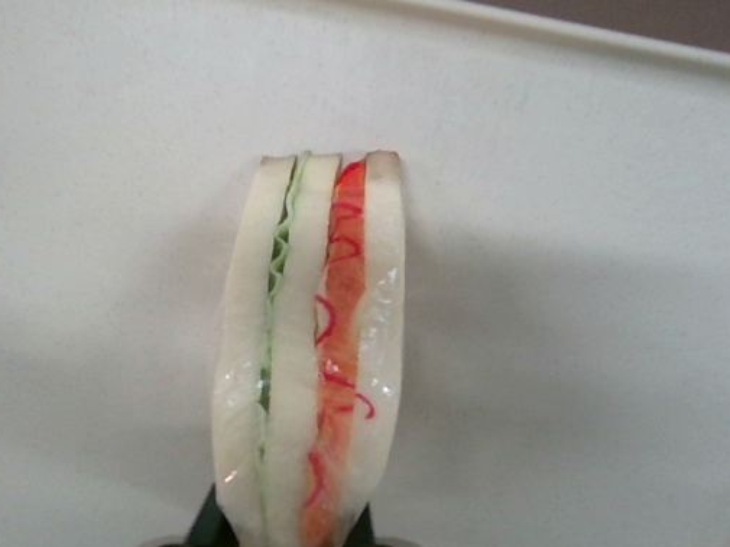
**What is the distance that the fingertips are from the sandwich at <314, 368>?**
The sandwich at <314, 368> is 5.3 centimeters away.

